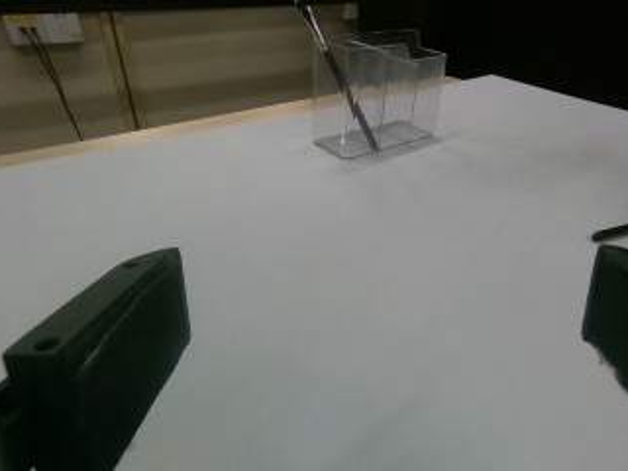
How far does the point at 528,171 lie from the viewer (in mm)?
389

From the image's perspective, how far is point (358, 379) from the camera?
199 millimetres

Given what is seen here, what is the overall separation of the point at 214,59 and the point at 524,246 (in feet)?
4.77

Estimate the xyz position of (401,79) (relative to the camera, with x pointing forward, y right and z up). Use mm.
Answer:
(392, 82, 146)

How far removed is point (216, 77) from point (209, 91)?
0.184 ft

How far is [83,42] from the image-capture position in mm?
1275

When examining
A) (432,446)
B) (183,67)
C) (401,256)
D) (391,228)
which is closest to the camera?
(432,446)

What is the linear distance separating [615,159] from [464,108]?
0.19 m

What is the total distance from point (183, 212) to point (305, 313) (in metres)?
0.14

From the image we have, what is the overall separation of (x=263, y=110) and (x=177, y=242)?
0.35 metres

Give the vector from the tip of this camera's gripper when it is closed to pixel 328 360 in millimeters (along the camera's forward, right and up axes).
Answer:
(97, -10, -54)

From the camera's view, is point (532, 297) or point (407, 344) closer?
point (407, 344)

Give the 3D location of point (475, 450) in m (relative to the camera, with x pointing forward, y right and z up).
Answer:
(0.169, 0.066, -0.088)

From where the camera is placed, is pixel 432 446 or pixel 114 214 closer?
pixel 432 446

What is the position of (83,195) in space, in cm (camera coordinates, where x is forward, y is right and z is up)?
(34.5, -17.9, 3.2)

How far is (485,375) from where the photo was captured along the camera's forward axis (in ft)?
0.66

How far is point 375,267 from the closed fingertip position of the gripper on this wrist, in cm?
15.8

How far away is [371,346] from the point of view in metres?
0.22

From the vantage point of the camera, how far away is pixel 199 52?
4.821ft

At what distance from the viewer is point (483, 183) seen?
368 mm

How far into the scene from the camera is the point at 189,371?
204 mm

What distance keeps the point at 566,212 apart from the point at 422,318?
0.18 m

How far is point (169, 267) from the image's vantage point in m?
0.08

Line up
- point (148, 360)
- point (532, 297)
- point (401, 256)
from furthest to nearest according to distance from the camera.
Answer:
point (401, 256) → point (532, 297) → point (148, 360)

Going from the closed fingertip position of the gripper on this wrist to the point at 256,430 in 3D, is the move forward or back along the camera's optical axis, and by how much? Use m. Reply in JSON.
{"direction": "forward", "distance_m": 0.067}

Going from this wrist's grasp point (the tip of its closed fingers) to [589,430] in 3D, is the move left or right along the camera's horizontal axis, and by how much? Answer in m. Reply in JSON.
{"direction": "right", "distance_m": 0.101}
